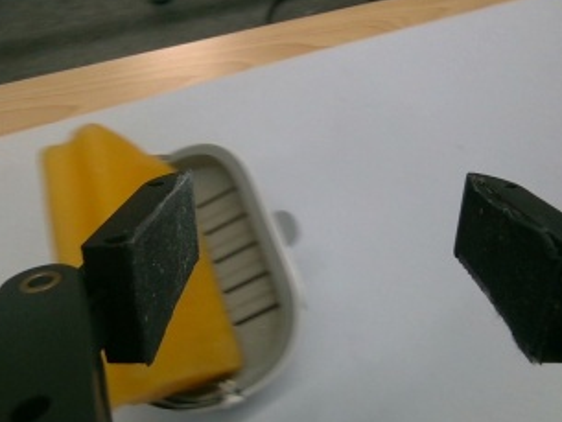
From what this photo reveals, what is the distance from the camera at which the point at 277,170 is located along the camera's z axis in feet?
0.891

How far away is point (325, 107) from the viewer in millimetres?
300

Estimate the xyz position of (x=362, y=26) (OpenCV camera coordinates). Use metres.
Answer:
(0.076, -0.171, 0.363)

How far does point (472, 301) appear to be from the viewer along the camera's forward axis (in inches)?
9.60

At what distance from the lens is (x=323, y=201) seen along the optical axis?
0.869ft

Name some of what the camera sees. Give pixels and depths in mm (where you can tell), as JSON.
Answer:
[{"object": "yellow cloth", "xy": [80, 183]}, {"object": "small white tray", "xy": [268, 292], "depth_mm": 202}]

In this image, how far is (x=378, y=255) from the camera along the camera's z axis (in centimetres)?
25.2

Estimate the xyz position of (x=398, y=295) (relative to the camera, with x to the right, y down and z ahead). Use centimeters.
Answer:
(7.3, 5.2, 24.1)

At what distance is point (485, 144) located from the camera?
0.303 metres

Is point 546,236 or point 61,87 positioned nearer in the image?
point 546,236

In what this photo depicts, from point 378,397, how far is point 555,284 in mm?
170

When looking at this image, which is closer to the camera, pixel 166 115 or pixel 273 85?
pixel 166 115

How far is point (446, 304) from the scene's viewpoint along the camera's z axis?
0.241 meters

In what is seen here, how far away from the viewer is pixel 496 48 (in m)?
0.359

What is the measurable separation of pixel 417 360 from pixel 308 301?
7.0cm

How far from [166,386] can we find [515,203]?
0.143 m

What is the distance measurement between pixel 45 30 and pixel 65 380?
1.340m

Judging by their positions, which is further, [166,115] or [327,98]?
[327,98]
